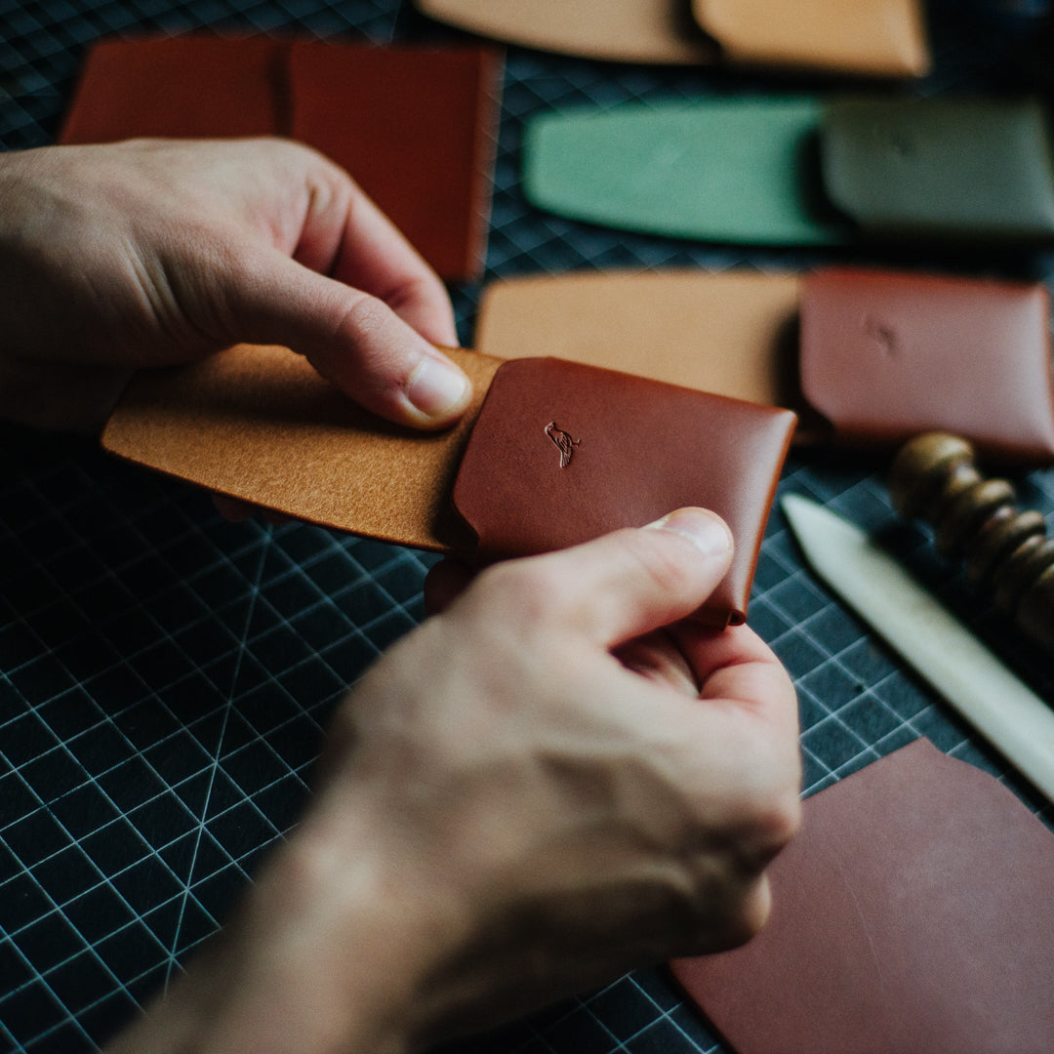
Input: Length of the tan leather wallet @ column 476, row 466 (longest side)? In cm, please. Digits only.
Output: 17.5
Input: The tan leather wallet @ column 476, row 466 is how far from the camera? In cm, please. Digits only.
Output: 36.8
